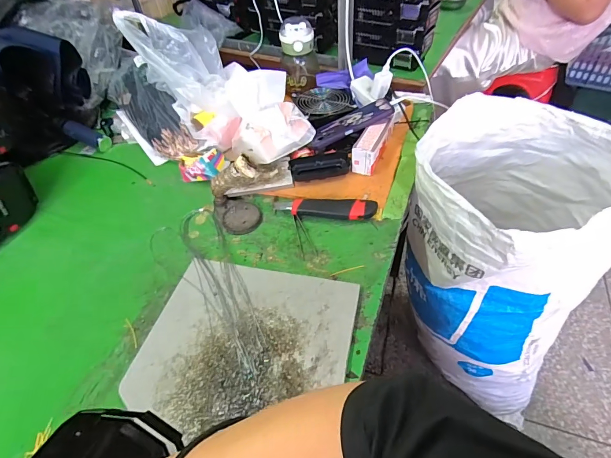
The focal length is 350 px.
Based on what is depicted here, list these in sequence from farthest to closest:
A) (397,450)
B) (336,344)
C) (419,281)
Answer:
(419,281) > (336,344) > (397,450)

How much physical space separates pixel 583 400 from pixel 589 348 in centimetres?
18.1

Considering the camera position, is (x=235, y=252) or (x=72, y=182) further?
(x=72, y=182)

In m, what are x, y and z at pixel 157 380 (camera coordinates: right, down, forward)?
(-0.171, 0.177, 0.420)

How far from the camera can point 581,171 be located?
64.7cm

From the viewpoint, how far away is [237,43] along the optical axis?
1109 mm

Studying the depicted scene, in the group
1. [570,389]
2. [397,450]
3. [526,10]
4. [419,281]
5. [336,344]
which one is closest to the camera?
[397,450]

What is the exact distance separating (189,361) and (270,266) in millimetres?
168

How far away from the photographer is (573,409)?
0.953 metres

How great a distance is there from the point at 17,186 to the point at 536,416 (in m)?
1.311

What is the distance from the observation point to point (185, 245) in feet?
1.904

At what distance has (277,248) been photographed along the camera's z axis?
1.822 feet

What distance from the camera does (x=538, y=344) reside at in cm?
72.4

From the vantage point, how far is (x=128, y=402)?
0.408m

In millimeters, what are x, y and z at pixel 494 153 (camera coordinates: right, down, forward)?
(416, -166, 753)

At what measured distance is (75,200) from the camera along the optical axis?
0.680 metres

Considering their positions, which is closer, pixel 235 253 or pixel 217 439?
pixel 217 439

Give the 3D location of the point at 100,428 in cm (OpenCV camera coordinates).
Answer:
(-17.5, 17.1, 31.1)

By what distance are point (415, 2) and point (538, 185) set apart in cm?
50.8

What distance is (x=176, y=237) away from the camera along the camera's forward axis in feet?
1.947

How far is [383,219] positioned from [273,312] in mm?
238

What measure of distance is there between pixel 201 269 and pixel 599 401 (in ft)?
3.837

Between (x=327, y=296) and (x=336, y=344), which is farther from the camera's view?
(x=327, y=296)
